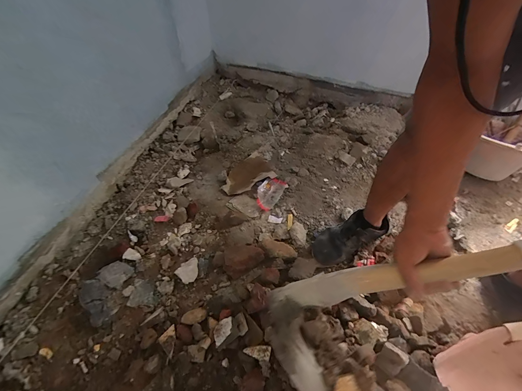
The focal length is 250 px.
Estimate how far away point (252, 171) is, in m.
0.967
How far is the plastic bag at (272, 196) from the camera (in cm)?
92.3
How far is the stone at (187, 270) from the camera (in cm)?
75.0
